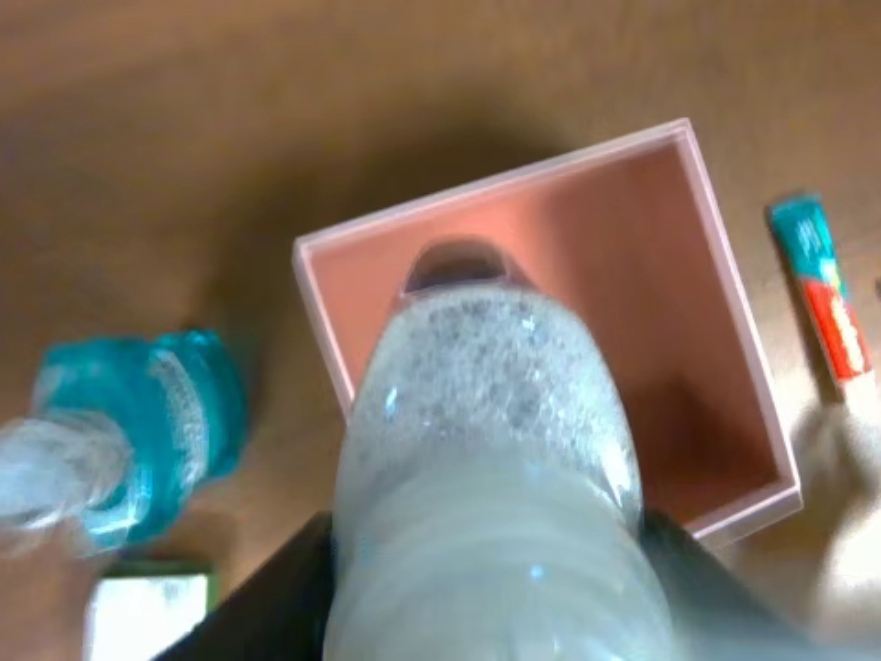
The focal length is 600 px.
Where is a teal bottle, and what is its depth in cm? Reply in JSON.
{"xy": [92, 469], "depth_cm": 19.2}
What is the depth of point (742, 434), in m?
0.329
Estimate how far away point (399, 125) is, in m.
0.354
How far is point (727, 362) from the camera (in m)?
0.322
